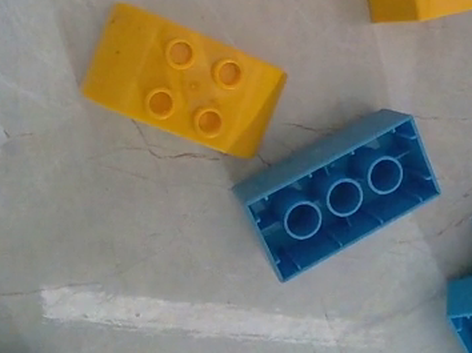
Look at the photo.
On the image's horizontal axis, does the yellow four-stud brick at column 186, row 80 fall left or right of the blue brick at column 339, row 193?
Left.

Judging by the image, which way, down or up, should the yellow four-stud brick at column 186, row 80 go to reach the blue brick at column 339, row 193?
Down.

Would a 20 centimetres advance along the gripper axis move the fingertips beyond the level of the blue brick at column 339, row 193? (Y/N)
Y.

